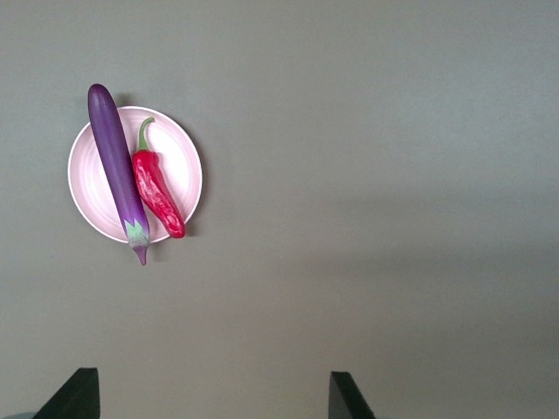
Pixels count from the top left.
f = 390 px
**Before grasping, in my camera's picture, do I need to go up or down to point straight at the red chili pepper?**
Up, as the camera sees it.

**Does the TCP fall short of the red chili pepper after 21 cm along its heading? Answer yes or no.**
yes

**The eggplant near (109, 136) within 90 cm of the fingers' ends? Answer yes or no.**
yes

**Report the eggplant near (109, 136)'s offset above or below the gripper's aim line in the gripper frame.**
It's 17.7 cm up in the gripper's frame.

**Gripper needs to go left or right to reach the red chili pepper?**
The red chili pepper? left.

